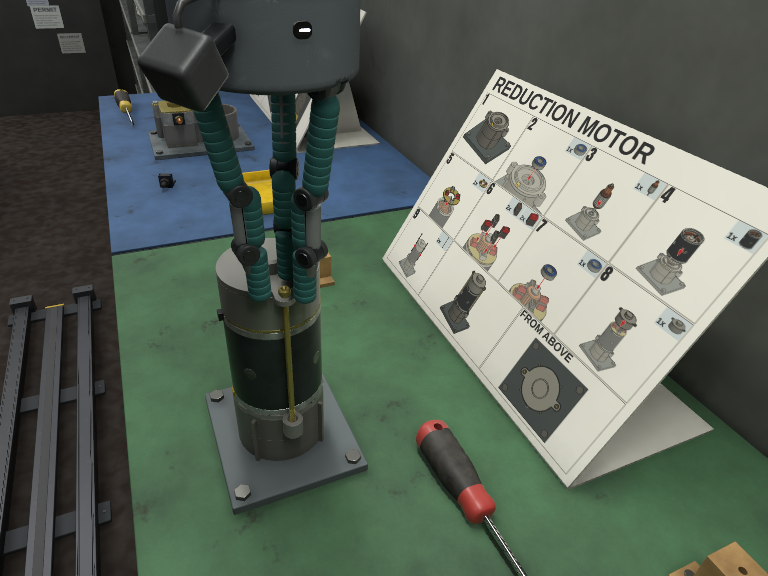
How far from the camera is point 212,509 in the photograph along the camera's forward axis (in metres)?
0.475

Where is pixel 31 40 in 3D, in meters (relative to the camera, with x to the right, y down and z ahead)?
(-2.253, -1.582, 3.535)

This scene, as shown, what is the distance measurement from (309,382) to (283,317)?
8.9cm

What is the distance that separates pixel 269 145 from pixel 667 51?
0.817 meters

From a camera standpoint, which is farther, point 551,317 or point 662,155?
point 551,317

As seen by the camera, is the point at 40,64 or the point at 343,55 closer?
the point at 343,55

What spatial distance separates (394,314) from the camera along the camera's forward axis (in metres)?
0.715

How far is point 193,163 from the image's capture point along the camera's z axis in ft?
3.553

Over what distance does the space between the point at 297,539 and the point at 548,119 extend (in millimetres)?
508

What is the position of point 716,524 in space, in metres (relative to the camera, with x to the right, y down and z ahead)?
(0.293, 0.208, 0.487)

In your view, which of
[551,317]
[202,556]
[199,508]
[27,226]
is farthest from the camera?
[27,226]

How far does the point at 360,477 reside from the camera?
509mm

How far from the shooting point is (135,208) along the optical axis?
0.918m

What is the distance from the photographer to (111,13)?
392.9cm

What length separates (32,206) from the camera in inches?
105.59

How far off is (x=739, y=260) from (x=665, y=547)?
0.809 feet

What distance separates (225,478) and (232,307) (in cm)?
17.2

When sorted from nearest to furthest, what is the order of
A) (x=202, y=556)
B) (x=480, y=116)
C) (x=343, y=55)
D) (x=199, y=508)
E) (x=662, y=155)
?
(x=343, y=55)
(x=202, y=556)
(x=199, y=508)
(x=662, y=155)
(x=480, y=116)

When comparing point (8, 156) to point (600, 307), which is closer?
point (600, 307)

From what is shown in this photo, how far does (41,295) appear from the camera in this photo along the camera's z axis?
2.104 metres

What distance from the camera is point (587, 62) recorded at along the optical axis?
668 millimetres

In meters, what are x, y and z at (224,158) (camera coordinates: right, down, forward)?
(-0.091, -0.074, 0.317)

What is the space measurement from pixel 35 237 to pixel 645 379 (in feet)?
8.745
